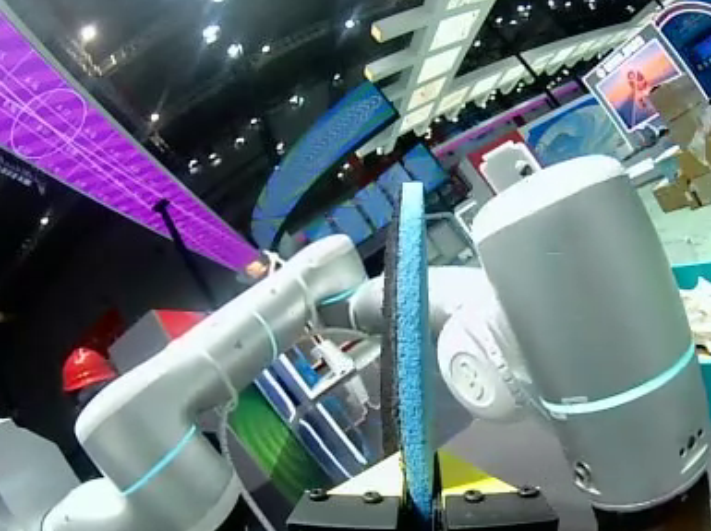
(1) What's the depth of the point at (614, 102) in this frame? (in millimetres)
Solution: 6053
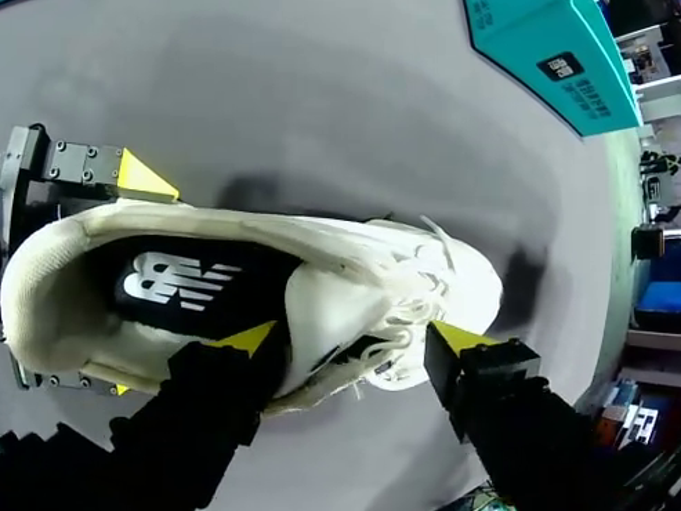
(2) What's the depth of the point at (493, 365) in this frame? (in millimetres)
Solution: 69
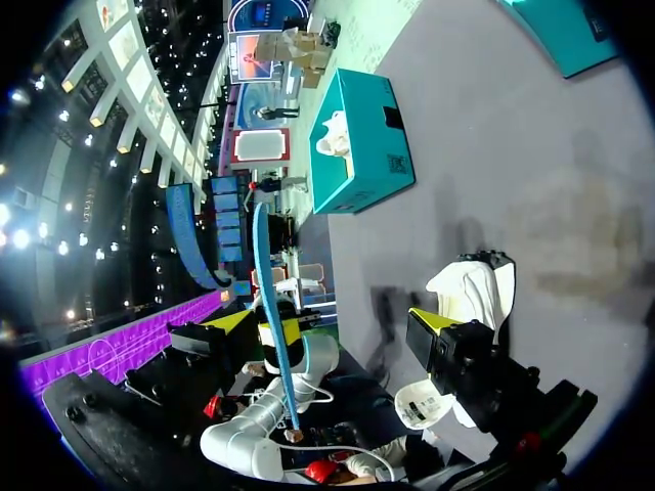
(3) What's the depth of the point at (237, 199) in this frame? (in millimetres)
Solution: 7093
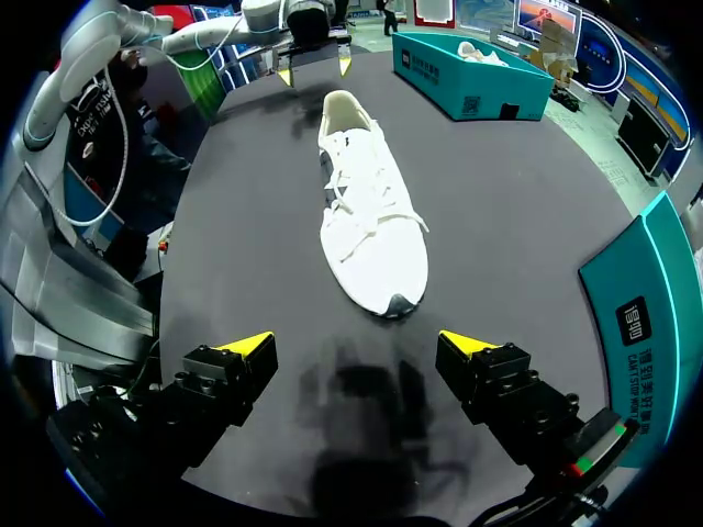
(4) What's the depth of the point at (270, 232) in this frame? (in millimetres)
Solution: 309
